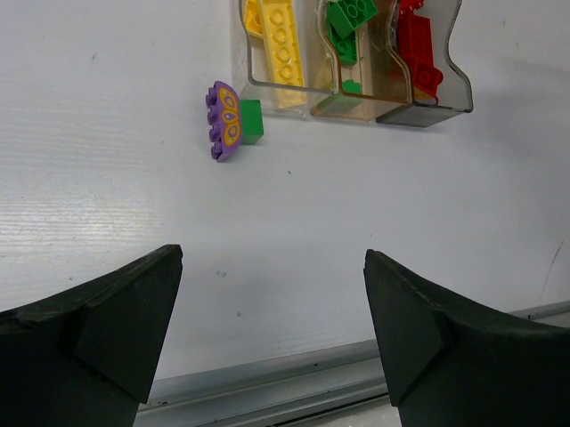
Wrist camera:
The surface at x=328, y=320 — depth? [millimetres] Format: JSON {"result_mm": 347}
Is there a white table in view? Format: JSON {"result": true}
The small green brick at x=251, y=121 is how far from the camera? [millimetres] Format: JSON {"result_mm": 301}
